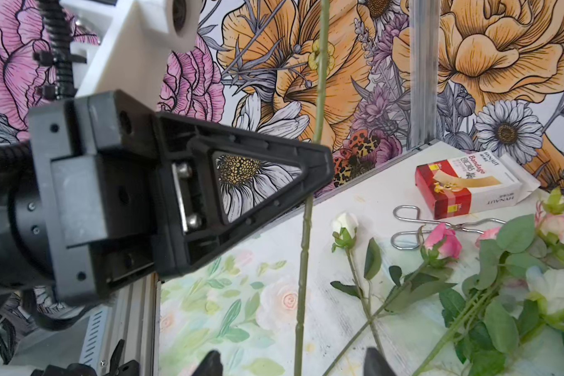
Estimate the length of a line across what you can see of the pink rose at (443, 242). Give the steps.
Physical size ≈ 5.2 cm
Opposite edges: (431, 232), (459, 255)
Apparent size = √((459 - 431)² + (255 - 232)²) = 36 px
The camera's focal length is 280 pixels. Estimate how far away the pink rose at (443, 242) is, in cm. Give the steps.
Distance from the camera = focal length × physical size / apparent size = 280 × 5.2 / 36 = 40.4 cm
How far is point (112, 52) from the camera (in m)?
0.116
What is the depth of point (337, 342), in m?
0.393
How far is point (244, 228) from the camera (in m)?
0.126
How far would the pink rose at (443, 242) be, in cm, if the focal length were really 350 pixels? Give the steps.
Distance from the camera = focal length × physical size / apparent size = 350 × 5.2 / 36 = 50.6 cm
